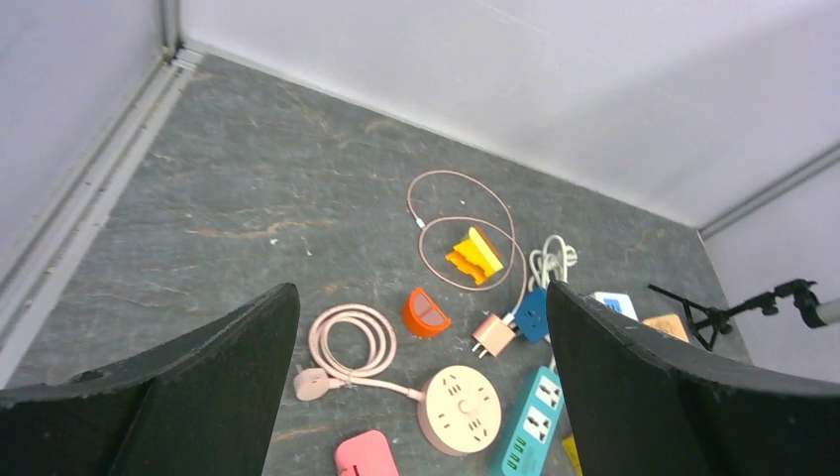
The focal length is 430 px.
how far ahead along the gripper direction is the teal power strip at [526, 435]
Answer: 0.064 metres
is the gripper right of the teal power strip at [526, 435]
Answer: no
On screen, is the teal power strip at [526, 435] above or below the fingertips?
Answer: below
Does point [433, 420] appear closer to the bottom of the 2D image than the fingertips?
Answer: yes
